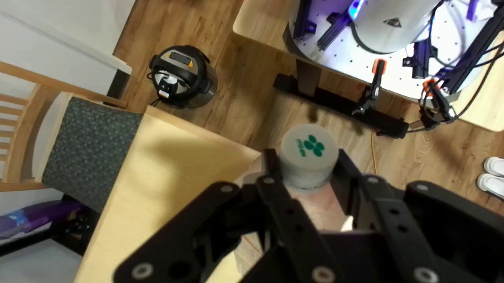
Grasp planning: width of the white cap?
Roughly 1.1 inches.
